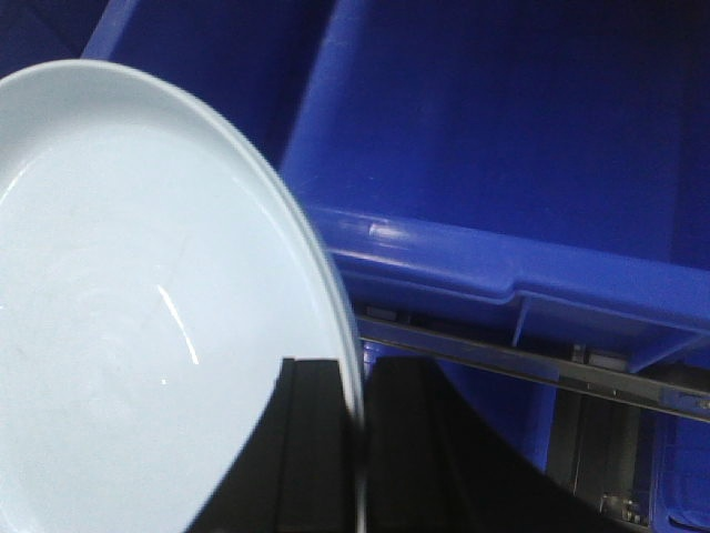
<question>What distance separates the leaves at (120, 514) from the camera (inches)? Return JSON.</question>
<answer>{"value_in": null}</answer>
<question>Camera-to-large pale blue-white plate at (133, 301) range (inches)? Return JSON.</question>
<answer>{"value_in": 5.9}</answer>
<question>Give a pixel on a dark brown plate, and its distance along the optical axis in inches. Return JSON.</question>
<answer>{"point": null, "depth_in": null}</answer>
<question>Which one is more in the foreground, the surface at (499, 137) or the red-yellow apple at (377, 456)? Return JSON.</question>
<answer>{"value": null}</answer>
